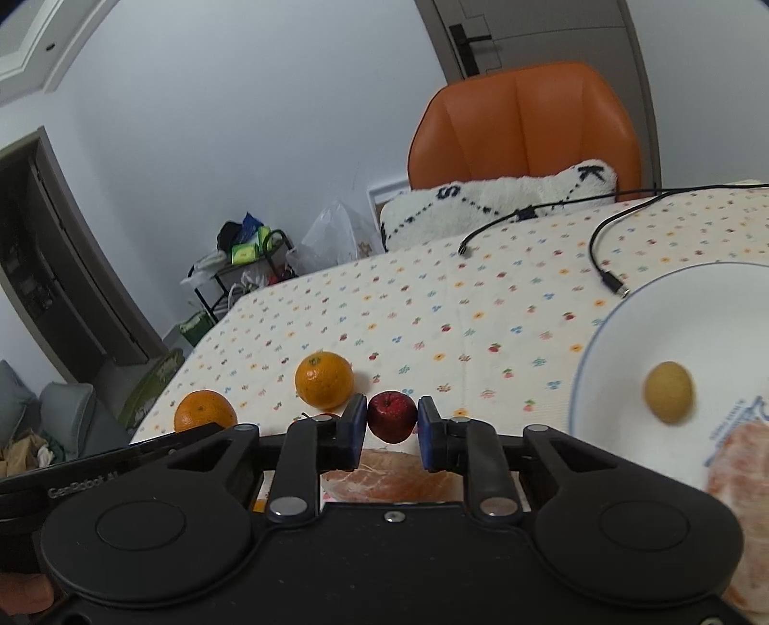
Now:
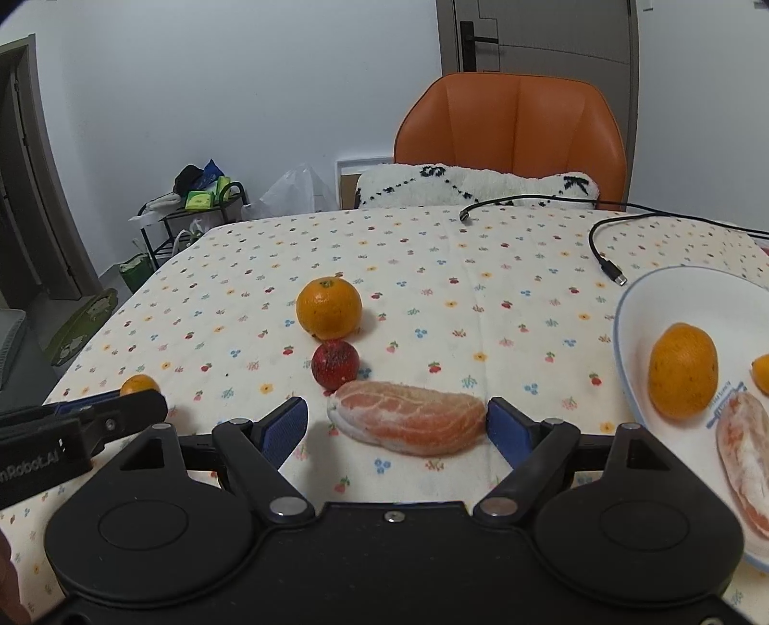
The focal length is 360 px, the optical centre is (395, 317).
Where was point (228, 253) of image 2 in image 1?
[253, 325]
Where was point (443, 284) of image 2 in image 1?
[435, 334]
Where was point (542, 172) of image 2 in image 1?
[558, 167]
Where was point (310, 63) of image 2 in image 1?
[318, 101]
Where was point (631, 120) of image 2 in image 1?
[643, 84]
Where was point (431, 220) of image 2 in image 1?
[432, 259]
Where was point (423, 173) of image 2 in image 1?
[440, 196]
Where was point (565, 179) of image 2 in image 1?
[579, 170]
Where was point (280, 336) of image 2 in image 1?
[291, 407]
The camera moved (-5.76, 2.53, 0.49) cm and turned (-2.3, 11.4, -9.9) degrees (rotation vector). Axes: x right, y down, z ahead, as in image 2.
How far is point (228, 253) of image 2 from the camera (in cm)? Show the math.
In image 1: (253, 325)
Lens distortion: too large to triangulate
Depth ≈ 33.2 cm
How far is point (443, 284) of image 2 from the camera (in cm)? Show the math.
In image 1: (435, 334)
Lens distortion: small
With the camera's turn undone = (435, 334) rotated by (2.3, -11.4, 9.9) degrees = (361, 320)
Parallax in x = 361 − 443 = -82 px
Pixels from centre = 361 − 395 = -34 px
Depth = (focal length × move right − pixels from centre × move ahead) / parallax = (360 × (-5.76) − (-34) × 0.49) / (-82) = (-2073.6 − (-16.66)) / (-82) = -2056.94 / (-82) = 25.1 cm
